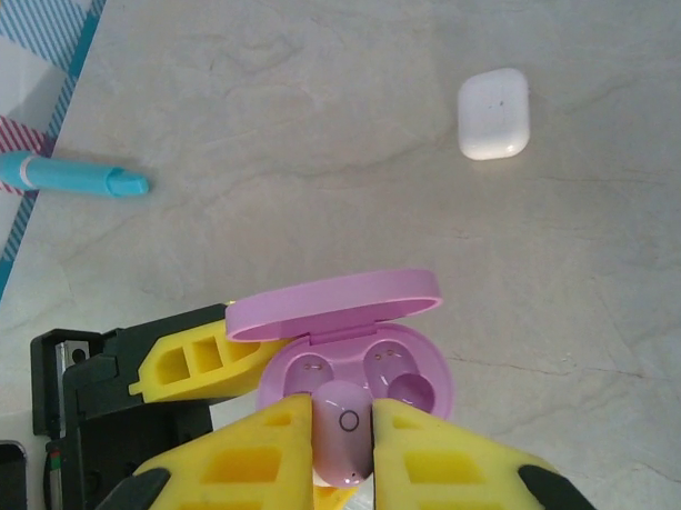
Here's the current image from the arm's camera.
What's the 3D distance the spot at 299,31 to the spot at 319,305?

36.1 cm.

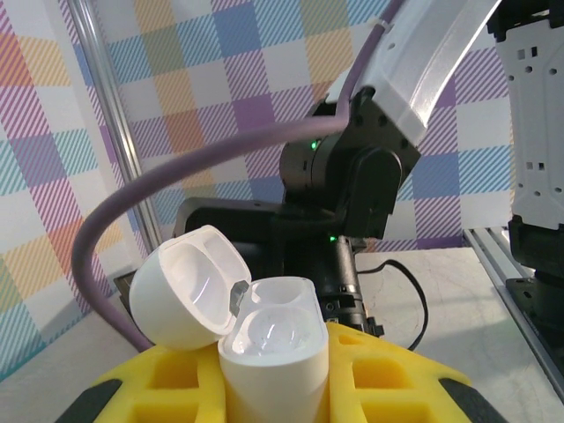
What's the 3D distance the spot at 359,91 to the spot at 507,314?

39.6 cm.

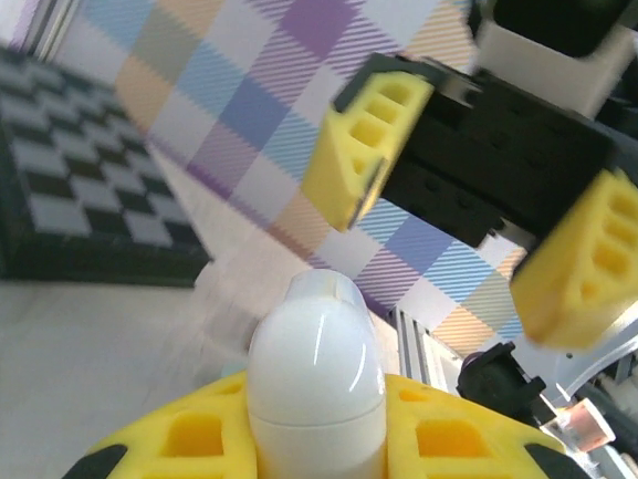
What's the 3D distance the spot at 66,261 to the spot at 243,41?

47.4 cm.

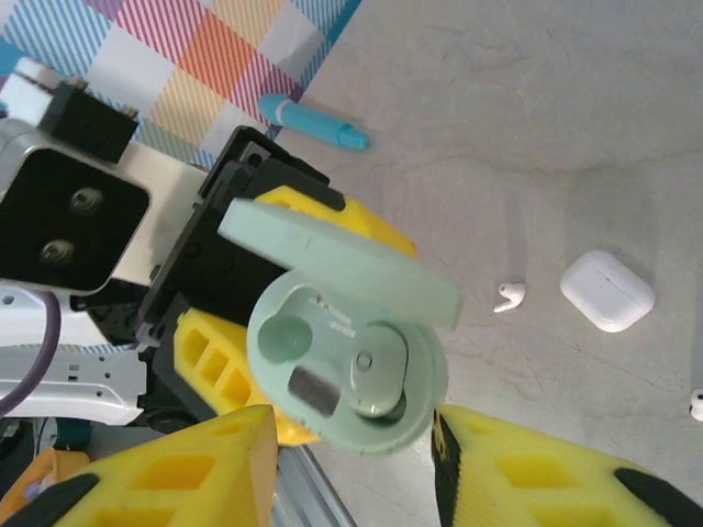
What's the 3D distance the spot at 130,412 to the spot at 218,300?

31.5 cm.

